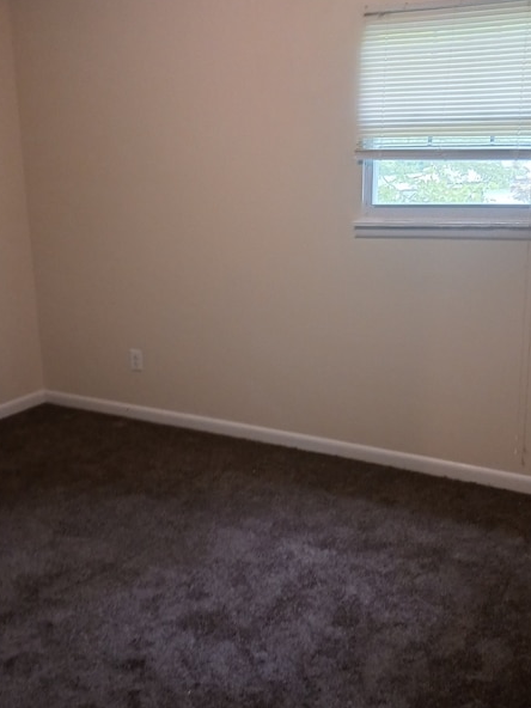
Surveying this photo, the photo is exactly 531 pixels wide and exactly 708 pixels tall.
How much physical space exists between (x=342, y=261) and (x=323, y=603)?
1.69 m

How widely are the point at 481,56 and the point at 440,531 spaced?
6.47ft

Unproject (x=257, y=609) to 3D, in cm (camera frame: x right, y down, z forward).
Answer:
(-3, 88, 256)

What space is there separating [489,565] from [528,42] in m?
2.07

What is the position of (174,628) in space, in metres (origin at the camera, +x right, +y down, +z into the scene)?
(-0.30, 0.91, 2.45)

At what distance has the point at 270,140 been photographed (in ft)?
12.0

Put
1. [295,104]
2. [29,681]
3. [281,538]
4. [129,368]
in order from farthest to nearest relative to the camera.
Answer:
1. [129,368]
2. [295,104]
3. [281,538]
4. [29,681]

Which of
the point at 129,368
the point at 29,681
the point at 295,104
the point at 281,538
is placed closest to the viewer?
the point at 29,681

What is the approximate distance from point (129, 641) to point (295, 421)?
177cm

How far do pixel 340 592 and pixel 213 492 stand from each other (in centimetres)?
98

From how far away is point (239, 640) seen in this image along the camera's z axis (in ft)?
7.83

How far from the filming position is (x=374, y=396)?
370cm

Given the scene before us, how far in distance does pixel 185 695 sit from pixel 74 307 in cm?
286

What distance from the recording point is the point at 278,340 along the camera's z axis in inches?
153

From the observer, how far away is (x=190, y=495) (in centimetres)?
342

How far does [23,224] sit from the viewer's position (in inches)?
178

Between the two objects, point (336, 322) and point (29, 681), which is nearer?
point (29, 681)

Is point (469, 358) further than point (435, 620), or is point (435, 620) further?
point (469, 358)

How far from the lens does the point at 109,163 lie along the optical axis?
416 centimetres

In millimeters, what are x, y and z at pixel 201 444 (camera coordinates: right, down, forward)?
(-348, 491, 4033)

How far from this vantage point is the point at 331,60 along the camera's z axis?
3434 millimetres

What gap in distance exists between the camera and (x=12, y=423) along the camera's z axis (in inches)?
173

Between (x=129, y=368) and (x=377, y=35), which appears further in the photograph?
(x=129, y=368)
